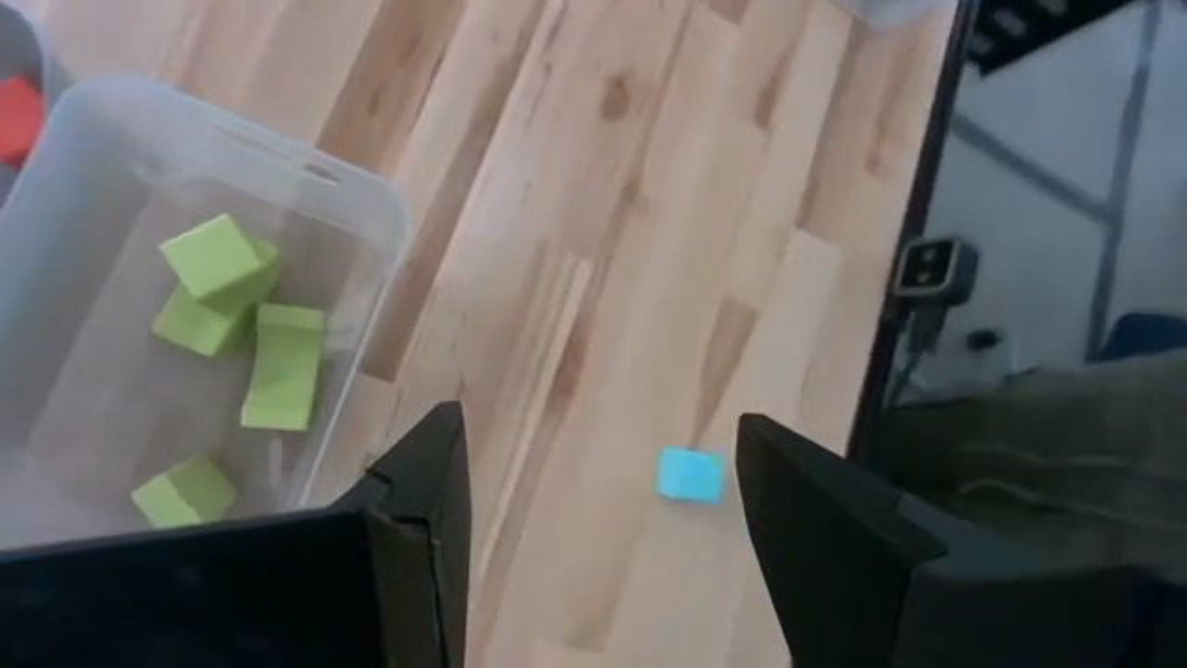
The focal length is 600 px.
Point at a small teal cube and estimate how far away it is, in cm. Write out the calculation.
Location: (690, 481)
Edges: (659, 471), (724, 479)
Apparent span = sqrt((724 - 659)^2 + (479 - 471)^2) = 65 px
True span ≈ 4.4 cm
Distance = focal length * true span / apparent span = 600 * 4.4 / 65 = 40.6 cm
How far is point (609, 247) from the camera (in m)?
0.39
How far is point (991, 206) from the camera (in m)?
1.72
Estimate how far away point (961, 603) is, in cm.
5.1
